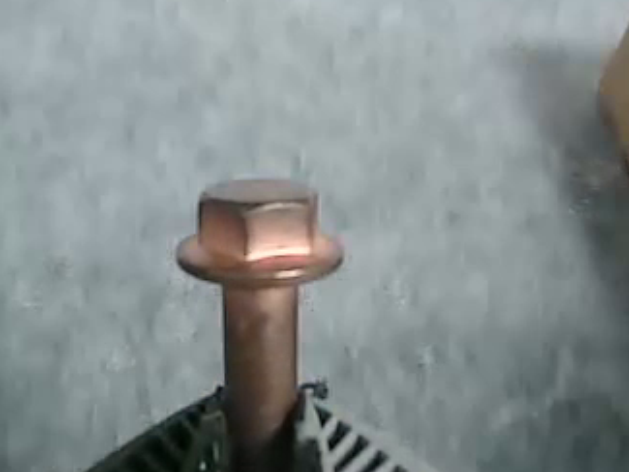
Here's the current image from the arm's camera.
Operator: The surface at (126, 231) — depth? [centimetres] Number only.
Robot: 25.4
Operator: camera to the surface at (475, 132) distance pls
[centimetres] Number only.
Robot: 31.4
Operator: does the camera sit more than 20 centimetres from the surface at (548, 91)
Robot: Yes
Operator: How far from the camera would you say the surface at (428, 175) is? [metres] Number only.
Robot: 0.294
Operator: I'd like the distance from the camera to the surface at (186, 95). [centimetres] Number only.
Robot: 30.4
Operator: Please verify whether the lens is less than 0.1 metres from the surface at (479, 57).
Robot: No
